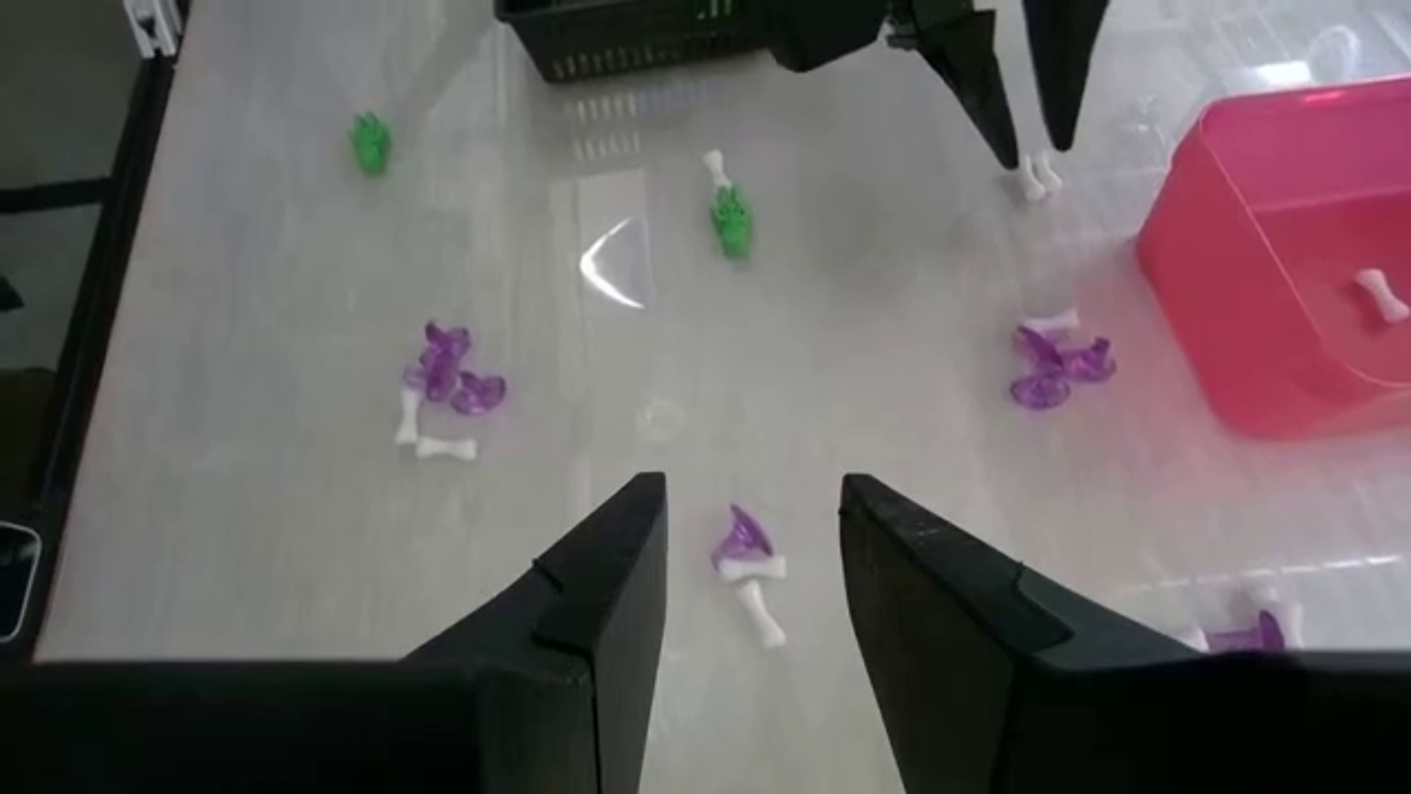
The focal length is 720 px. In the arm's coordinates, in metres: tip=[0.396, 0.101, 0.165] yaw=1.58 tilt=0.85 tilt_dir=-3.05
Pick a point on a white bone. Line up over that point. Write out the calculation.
White bone: pixel (752, 596)
Going straight down, the gripper lands at: (777, 663)
Gap right in the image ~ -0.008 m
Gap up in the image ~ 0.023 m
Image right, in the arm's axes = (cos(yaw), sin(yaw)) = (cos(1.58), sin(1.58)) = (-0.009, 1.000)
Image up, in the arm's axes = (-sin(yaw), cos(yaw)) = (-1.000, -0.009)
Move = gap right * image right + gap up * image up = -0.008 * (-0.009, 1.000) + 0.023 * (-1.000, -0.009) = (-0.023, -0.008) m
New position = tip + move = (0.396, 0.101) + (-0.023, -0.008) = (0.373, 0.093) m
Distance to move = sqrt((-0.023)**2 + (-0.008)**2) = 0.024 m
Lined up before the move (within 0.02 m)? 0.024 >= 0.02, so no
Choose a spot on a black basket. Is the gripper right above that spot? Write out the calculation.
Black basket: pixel (589, 36)
Going straight down, the gripper lands at: (777, 663)
Gap right in the image ~ -0.080 m
Gap up in the image ~ 0.291 m
Image right, in the arm's axes = (cos(yaw), sin(yaw)) = (cos(1.58), sin(1.58)) = (-0.009, 1.000)
Image up, in the arm's axes = (-sin(yaw), cos(yaw)) = (-1.000, -0.009)
Move = gap right * image right + gap up * image up = -0.080 * (-0.009, 1.000) + 0.291 * (-1.000, -0.009) = (-0.290, -0.083) m
New position = tip + move = (0.396, 0.101) + (-0.290, -0.083) = (0.106, 0.018) m
Distance to move = sqrt((-0.290)**2 + (-0.083)**2) = 0.302 m
Lined up (within 0.02 m)? 0.302 >= 0.02, so no
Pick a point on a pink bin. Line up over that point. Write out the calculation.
Pink bin: pixel (1282, 212)
Going straight down, the gripper lands at: (777, 663)
Gap right in the image ~ 0.241 m
Gap up in the image ~ 0.194 m
Image right, in the arm's axes = (cos(yaw), sin(yaw)) = (cos(1.58), sin(1.58)) = (-0.009, 1.000)
Image up, in the arm's axes = (-sin(yaw), cos(yaw)) = (-1.000, -0.009)
Move = gap right * image right + gap up * image up = 0.241 * (-0.009, 1.000) + 0.194 * (-1.000, -0.009) = (-0.196, 0.239) m
New position = tip + move = (0.396, 0.101) + (-0.196, 0.239) = (0.200, 0.340) m
Distance to move = sqrt((-0.196)**2 + 0.239**2) = 0.309 m
Lined up before the move (within 0.02 m)? 0.309 >= 0.02, so no
